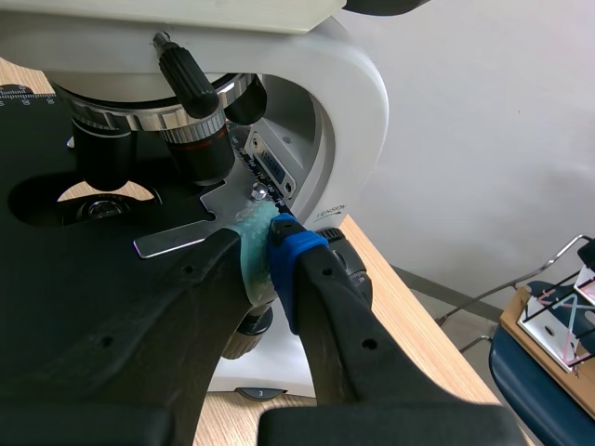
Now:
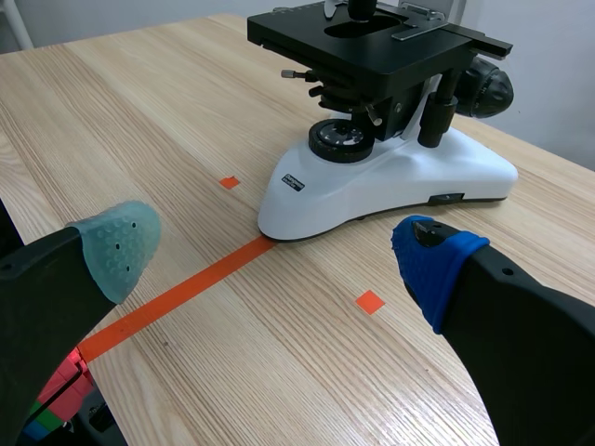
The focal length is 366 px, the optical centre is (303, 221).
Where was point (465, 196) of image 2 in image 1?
[288, 392]
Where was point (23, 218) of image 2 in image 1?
out of view
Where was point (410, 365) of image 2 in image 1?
out of view
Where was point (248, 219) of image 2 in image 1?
out of view
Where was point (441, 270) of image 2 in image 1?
on the gripper
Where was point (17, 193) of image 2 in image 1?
out of view
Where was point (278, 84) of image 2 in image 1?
hidden
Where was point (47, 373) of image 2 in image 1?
on the gripper
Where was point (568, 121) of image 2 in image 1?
[496, 229]
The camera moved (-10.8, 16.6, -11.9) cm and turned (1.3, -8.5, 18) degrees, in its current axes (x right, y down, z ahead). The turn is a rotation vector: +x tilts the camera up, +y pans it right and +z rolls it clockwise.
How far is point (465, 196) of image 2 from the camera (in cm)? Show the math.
Same point in image 1: (288, 392)
Lens distortion: small
With the camera's turn undone = (288, 392) rotated by (-1.3, 8.5, -18) degrees = (398, 392)
Parallax in y = 392 - 196 = 196 px
Pixels from centre = 392 - 221 = 171 px
Depth = (focal length * move down - pixels from centre * move ahead) / parallax = (366 * 16.6 - 171 * (-11.9)) / 196 = (6075.6 - (-2034.9)) / 196 = 8110.5 / 196 = 41.4 cm
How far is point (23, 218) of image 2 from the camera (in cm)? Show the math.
Same point in image 1: out of view, so can't triangulate
Estimated depth ~ 37.1 cm
